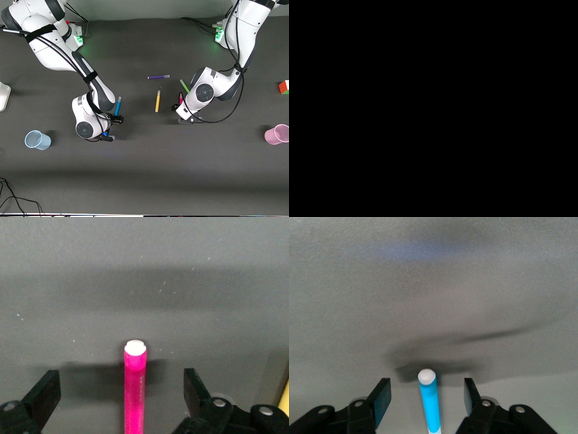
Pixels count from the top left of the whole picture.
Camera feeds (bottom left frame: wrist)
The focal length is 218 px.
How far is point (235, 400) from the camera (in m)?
0.183
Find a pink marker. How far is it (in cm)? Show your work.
Position in the image: (134, 389)
Edges: (124, 386), (144, 386)
Size in the image = 144 - 124 = 20 px
Real size: about 1.5 cm
Depth = focal length * real size / size in the image = 218 * 1.5 / 20 = 16.4 cm
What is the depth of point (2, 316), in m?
0.147
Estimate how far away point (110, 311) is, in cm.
15.2
